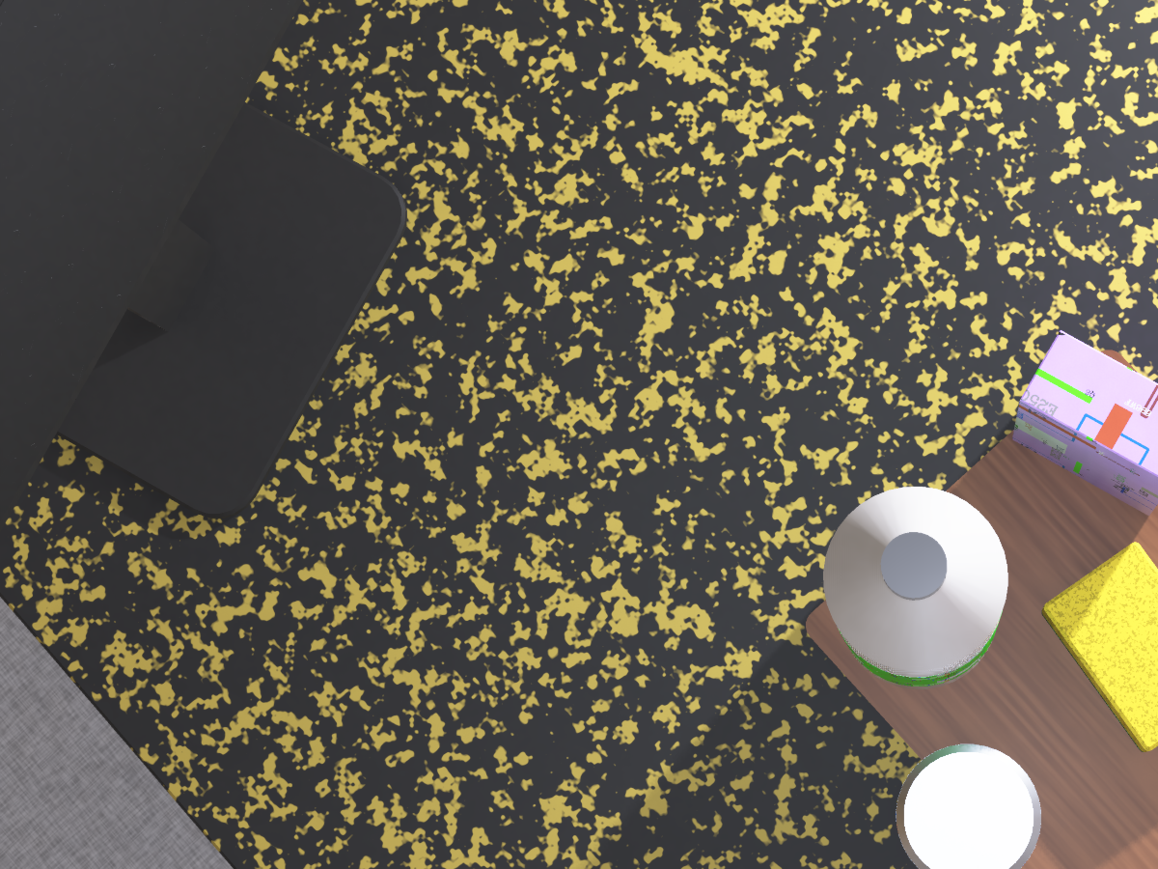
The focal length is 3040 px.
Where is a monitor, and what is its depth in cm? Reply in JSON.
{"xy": [189, 288], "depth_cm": 173.9}
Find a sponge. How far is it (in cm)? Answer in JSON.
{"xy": [1116, 637], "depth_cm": 163.0}
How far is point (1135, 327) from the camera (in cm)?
169.0
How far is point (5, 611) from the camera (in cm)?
258.1
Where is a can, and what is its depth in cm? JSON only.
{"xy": [968, 811], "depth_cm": 155.9}
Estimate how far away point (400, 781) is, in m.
1.707
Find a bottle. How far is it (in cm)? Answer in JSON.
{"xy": [916, 586], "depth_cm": 137.6}
